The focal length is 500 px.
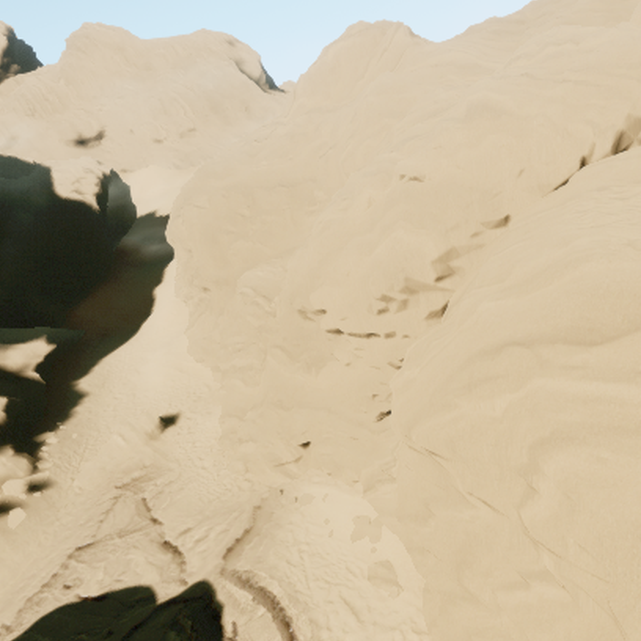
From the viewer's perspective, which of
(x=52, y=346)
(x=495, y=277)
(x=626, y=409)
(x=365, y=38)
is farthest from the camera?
(x=52, y=346)

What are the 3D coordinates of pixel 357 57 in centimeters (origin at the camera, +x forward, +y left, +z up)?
(2711, -199, 1428)

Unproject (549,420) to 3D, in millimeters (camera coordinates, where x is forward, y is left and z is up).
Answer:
(8232, -3686, -1597)

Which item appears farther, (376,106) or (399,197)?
(376,106)

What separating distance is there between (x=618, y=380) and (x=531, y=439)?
1603 mm

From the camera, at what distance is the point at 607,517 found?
288 inches

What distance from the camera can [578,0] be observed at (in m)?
23.2

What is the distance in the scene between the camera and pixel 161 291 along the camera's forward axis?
43136 mm

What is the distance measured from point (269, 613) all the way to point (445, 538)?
23.0ft

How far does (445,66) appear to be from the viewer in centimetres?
2106

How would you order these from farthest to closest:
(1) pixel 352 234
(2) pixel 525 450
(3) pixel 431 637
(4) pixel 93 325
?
1. (4) pixel 93 325
2. (1) pixel 352 234
3. (3) pixel 431 637
4. (2) pixel 525 450

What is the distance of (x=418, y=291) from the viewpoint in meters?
15.3

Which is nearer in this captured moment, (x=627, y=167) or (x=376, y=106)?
(x=627, y=167)

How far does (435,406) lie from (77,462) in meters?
21.5

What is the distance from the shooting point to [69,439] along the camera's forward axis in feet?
90.1

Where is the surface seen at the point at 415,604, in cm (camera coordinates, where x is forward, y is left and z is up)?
(1459, -272, -811)

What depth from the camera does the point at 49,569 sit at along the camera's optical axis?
63.7 feet

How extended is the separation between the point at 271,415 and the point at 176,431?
696cm

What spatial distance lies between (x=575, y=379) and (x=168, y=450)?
67.4ft

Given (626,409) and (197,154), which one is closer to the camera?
(626,409)

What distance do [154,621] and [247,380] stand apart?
11188mm

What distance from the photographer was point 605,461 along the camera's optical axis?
7.53m

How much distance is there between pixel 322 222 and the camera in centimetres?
1900
